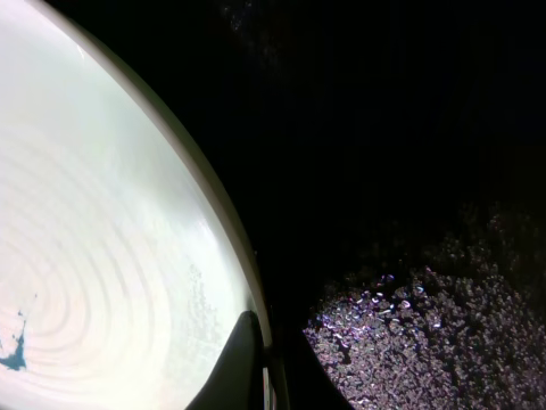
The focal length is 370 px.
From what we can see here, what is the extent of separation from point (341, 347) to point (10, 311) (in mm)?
114

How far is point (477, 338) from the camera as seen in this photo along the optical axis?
0.299 feet

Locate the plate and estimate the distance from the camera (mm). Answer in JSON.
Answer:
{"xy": [67, 171], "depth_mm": 94}

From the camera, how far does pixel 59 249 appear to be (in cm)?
10.8

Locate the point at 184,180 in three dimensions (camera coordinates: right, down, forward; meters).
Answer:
(-0.021, -0.006, 0.088)

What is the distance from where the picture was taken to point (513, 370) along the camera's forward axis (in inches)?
3.64

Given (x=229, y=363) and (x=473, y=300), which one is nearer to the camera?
(x=229, y=363)

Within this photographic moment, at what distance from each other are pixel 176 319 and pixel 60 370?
62 millimetres

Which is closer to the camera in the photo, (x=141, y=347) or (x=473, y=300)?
(x=473, y=300)

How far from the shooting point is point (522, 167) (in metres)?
0.073

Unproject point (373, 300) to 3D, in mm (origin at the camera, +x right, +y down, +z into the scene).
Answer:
(25, 24, 93)

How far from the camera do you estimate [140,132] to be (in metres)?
0.085

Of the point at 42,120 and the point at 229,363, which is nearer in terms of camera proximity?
the point at 229,363

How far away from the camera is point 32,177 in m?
0.098

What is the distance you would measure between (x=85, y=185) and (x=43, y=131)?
0.055 ft

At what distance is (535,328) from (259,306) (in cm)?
6.4

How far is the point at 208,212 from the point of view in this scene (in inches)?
3.55

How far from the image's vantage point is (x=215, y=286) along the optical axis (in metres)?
0.099
